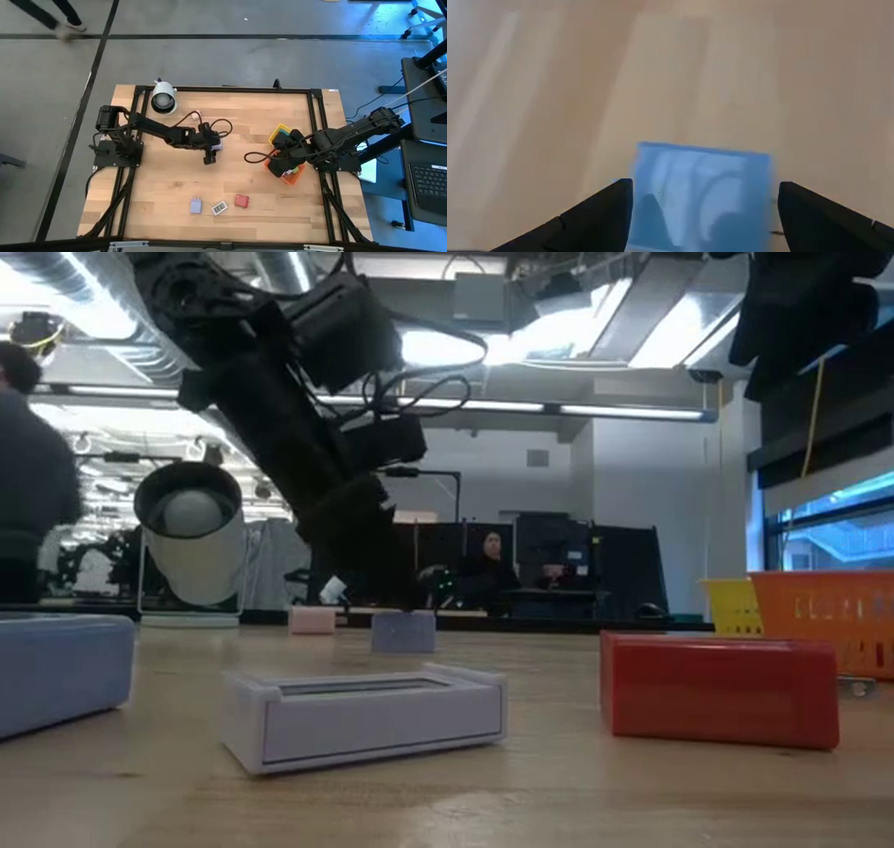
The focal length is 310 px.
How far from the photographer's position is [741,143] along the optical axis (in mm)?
147

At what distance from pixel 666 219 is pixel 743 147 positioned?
0.06 meters

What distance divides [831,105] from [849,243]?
0.10 m

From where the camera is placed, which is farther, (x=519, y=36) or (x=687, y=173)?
(x=519, y=36)

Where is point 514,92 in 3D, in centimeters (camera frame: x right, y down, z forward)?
(-9.3, -2.0, 18.4)

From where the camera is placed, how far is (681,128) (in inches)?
6.14

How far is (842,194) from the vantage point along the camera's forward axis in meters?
0.13

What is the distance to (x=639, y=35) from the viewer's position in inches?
7.19

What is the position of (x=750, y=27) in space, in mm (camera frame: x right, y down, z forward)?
(44, -54, 171)

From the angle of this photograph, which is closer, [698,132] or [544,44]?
[698,132]

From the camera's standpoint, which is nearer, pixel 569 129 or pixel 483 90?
pixel 569 129

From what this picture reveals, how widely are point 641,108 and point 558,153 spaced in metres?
0.05

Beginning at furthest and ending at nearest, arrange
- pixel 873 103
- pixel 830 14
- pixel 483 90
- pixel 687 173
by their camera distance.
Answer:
pixel 483 90 > pixel 830 14 > pixel 873 103 > pixel 687 173

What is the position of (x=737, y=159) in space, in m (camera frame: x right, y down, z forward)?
(0.026, 0.013, 0.117)

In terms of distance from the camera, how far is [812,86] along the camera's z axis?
0.15m

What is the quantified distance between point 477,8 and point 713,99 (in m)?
0.18

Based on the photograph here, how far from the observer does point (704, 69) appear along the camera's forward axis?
16.6 cm

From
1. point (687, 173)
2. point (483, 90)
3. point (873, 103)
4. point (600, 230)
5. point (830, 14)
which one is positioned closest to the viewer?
point (600, 230)

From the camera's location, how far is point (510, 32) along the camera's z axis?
7.96 inches

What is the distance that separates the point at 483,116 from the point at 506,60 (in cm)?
3.8

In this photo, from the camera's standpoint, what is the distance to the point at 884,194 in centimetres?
12.8

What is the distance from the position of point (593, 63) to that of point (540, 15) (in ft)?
0.19

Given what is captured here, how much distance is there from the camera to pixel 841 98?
0.481 feet
